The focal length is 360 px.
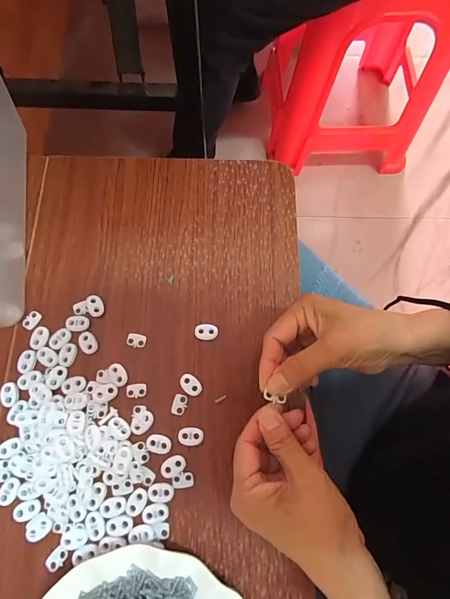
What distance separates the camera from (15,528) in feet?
1.01

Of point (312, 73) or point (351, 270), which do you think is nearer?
point (312, 73)

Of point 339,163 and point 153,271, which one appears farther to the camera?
point 339,163

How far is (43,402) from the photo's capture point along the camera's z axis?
0.33 meters

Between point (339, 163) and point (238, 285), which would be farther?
point (339, 163)

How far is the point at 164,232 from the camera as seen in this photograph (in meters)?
0.40

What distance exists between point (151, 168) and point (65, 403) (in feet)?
0.88

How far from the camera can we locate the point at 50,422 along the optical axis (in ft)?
1.05

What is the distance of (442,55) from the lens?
73.5 centimetres

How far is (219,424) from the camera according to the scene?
0.33 meters

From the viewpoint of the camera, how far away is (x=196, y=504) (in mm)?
313

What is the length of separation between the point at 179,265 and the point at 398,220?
82.1 cm

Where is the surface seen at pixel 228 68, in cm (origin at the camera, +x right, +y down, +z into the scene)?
(0.7, -45.3, 69.6)

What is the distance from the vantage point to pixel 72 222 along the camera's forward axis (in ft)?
1.29

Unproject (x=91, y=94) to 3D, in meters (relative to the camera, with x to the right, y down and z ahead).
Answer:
(-0.179, -0.275, 0.476)

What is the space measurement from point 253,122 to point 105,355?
3.153 feet

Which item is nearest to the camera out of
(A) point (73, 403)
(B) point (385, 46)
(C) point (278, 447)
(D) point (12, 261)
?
(C) point (278, 447)

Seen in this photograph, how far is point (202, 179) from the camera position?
0.41 m

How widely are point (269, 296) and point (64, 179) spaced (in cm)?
26.7

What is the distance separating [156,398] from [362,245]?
2.615ft

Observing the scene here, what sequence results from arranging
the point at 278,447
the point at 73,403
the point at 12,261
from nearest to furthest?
the point at 278,447, the point at 73,403, the point at 12,261

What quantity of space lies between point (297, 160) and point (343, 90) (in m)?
0.39

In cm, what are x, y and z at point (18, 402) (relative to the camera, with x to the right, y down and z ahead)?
(-19.4, 9.6, 33.3)
